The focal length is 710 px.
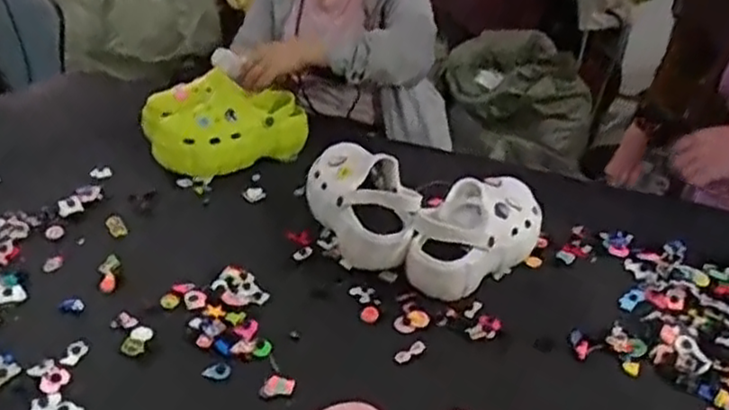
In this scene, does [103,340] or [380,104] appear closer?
[103,340]

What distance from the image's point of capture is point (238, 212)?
41.15 inches

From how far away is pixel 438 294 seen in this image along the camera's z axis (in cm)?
91.8

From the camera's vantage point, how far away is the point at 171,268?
0.917 meters

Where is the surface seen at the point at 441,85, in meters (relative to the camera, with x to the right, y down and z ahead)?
(0.249, -0.386, 2.288)

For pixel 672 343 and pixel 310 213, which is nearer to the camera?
pixel 672 343

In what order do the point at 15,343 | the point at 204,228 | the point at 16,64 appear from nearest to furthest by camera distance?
the point at 15,343
the point at 204,228
the point at 16,64

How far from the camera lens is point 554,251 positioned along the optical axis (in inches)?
39.50

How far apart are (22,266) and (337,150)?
44.2cm

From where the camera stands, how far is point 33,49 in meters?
1.752

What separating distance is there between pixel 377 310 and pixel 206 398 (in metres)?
0.231

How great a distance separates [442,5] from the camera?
232.5 centimetres

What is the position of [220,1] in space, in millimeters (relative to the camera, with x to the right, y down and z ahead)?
(-564, -801, 2775)

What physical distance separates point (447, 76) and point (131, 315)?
5.504 ft

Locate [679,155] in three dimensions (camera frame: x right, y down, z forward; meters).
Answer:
(0.481, -0.075, 1.081)

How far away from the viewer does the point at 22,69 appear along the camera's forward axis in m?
1.765

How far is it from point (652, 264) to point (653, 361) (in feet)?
0.679

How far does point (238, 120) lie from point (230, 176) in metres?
0.093

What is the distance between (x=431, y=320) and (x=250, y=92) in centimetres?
52.6

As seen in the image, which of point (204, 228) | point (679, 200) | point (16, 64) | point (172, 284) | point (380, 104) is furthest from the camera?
point (16, 64)

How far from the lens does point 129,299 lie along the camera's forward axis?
0.856 metres

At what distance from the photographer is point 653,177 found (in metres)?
1.147

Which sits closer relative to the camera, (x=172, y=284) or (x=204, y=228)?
(x=172, y=284)
